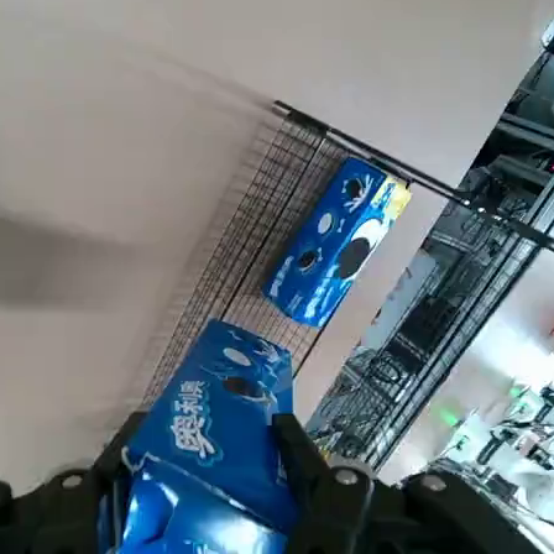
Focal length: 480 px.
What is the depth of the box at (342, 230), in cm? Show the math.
Real size ≈ 17.2 cm
Opposite edges: (287, 315), (382, 172)
Apparent size = √((382 − 287)² + (315 − 172)²) = 172 px
Distance = focal length × real size ÷ apparent size = 480 × 17.2 ÷ 172 = 48.0 cm
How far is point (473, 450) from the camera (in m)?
1.751
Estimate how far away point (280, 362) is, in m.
0.197
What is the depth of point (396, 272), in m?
0.740
